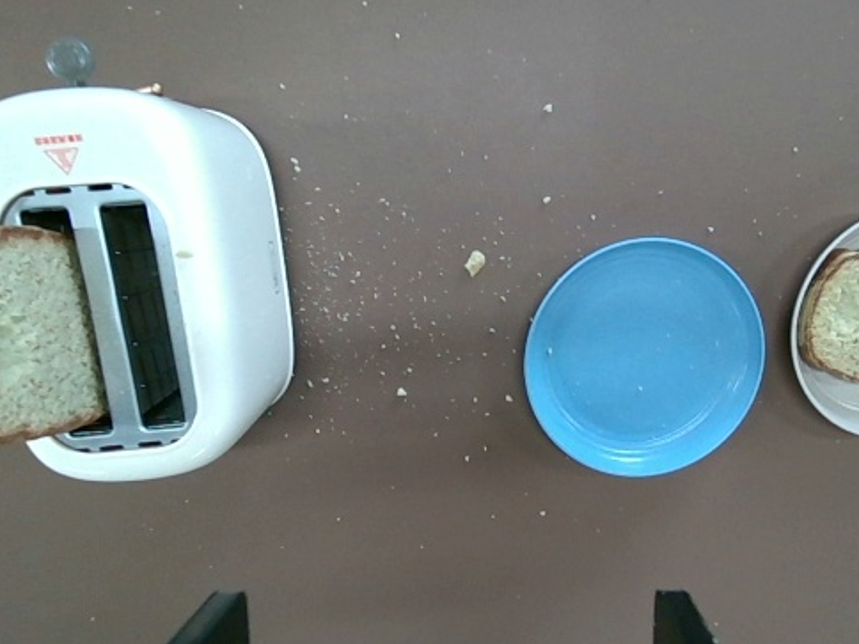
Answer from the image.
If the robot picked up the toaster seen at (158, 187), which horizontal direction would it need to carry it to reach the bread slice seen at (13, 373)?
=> left
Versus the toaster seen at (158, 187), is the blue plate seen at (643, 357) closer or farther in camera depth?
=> farther
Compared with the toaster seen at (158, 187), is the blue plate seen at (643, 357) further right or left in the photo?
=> right
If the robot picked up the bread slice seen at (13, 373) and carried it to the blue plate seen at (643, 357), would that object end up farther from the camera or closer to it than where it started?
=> farther
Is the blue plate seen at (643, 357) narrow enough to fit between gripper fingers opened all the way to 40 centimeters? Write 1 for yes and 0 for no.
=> 1
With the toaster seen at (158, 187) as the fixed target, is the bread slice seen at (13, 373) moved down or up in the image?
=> up
